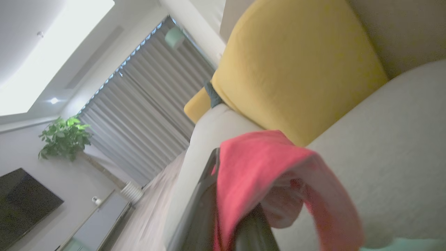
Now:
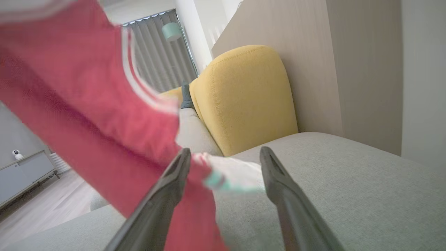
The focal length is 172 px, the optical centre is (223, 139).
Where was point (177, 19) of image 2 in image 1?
[174, 24]
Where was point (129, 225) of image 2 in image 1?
on the gripper
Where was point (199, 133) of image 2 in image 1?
[244, 127]
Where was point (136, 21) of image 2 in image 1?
[141, 45]
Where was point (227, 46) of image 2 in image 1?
[236, 17]
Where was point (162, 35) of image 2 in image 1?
[168, 46]
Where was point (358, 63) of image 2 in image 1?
out of view
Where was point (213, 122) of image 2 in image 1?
[262, 109]
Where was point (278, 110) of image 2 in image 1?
[351, 56]
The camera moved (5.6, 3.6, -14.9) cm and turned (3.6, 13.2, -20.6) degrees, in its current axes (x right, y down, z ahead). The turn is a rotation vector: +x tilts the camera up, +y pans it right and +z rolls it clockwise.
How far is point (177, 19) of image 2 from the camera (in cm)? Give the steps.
In image 1: (174, 24)
Lens distortion: small
Corrected for the turn = (174, 24) rotated by (-3.6, -13.2, 20.6) degrees = (176, 15)
Shift in y = 15 - 19 = -4 px, too small to triangulate
Depth ≈ 334.0 cm
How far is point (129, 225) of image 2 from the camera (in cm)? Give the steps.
In image 1: it moves with the camera, so can't triangulate
Depth ≈ 6.2 cm
